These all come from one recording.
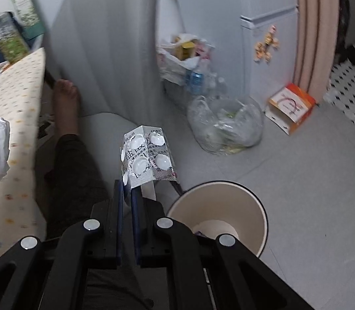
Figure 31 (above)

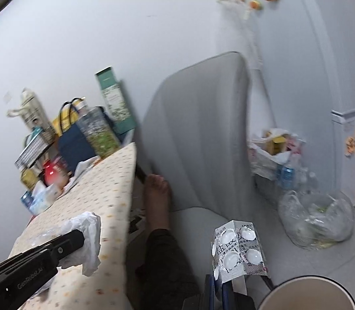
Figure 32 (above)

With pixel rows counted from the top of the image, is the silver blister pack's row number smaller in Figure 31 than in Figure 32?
Yes
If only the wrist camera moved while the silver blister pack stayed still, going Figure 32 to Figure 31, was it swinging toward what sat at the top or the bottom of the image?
The bottom
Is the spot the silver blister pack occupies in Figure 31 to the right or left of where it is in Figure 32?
Left
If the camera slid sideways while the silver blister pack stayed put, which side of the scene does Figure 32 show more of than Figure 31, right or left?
Left
